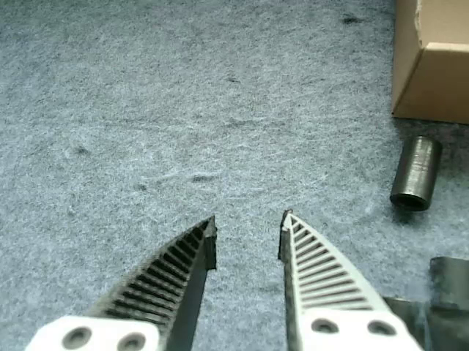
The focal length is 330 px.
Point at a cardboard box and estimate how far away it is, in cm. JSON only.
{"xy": [432, 66], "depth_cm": 14.7}
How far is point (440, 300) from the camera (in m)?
0.14
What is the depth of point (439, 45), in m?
0.14
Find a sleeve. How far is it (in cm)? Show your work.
Position in the image: (416, 174)
Endpoints: (408, 205), (426, 136)
Size in the image = sqrt((426 - 408)^2 + (205 - 136)^2) = 71 px
Actual size ≈ 3.5 cm
Distance from the camera = focal length * actual size / size in the image = 330 * 3.5 / 71 = 16.3 cm
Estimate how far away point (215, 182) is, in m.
0.19
